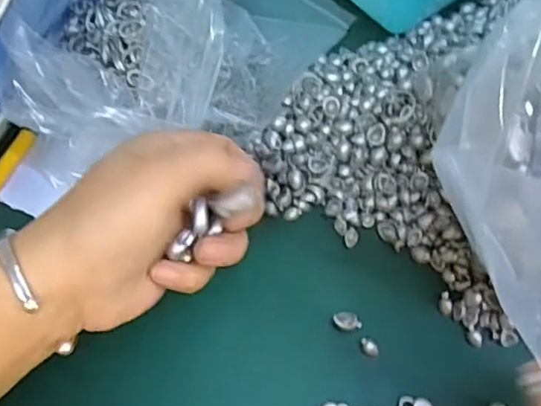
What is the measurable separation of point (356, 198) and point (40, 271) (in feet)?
0.602

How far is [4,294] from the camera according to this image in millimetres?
224

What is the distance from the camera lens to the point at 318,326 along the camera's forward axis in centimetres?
30.6

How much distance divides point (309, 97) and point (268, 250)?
0.102 m

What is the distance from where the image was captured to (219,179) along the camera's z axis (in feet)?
0.823

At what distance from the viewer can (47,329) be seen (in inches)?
9.20

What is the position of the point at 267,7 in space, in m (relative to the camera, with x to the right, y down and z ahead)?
(-0.002, -0.139, 0.414)

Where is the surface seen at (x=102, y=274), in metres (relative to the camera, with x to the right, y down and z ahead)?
(-0.067, 0.028, 0.232)

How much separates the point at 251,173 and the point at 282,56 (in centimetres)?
15.4

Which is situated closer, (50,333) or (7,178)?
(50,333)

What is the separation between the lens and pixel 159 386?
29.0 centimetres

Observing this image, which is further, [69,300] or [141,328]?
[141,328]

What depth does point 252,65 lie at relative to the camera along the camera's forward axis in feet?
1.259

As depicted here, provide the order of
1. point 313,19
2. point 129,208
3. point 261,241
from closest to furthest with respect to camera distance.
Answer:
point 129,208 → point 261,241 → point 313,19

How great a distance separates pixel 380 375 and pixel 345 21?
0.802ft

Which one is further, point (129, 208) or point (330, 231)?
point (330, 231)

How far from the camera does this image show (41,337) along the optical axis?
0.768 ft

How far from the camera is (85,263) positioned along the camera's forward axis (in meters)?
0.226

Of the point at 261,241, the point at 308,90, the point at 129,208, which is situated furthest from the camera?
the point at 308,90

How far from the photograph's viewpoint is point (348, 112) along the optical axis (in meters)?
0.343

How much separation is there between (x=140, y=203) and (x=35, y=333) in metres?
0.067

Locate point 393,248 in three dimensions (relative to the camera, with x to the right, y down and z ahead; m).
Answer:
(0.070, 0.026, 0.330)

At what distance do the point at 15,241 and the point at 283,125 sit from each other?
173 mm
